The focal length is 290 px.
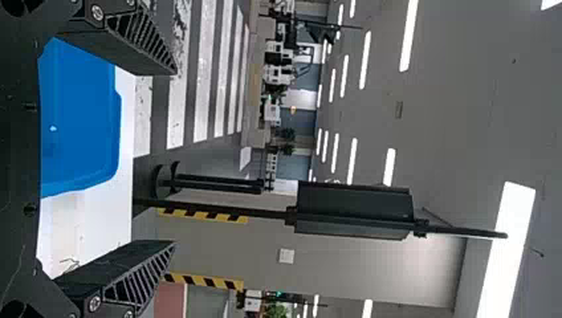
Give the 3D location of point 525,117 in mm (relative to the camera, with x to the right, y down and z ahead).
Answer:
(1702, -284, 1979)

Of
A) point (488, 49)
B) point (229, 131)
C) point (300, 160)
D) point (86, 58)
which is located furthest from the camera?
point (300, 160)

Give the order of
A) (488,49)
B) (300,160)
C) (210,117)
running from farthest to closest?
(300,160) → (210,117) → (488,49)

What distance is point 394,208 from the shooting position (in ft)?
5.745

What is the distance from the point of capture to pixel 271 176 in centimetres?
1196.2

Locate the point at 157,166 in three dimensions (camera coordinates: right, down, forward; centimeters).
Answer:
(-105.2, 7.1, 242.2)

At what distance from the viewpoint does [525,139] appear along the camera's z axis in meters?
1.958

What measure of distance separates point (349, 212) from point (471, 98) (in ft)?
6.030

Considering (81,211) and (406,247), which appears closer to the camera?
(81,211)

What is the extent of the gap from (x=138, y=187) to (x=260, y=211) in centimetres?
106.0

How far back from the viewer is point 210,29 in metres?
3.455

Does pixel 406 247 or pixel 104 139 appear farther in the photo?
pixel 406 247

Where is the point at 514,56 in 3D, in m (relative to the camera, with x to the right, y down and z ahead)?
(1.764, -0.770, 2.146)

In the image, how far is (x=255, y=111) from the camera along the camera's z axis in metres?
7.317

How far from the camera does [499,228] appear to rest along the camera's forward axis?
208.8 cm

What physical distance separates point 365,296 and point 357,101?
516.4cm

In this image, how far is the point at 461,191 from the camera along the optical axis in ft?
8.532

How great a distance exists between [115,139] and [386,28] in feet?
19.341

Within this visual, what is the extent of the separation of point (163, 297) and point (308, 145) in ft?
31.641

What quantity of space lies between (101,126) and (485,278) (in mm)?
2698

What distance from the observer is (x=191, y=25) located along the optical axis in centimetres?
282.5

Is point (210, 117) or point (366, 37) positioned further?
point (366, 37)

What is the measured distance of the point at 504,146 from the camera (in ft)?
7.065
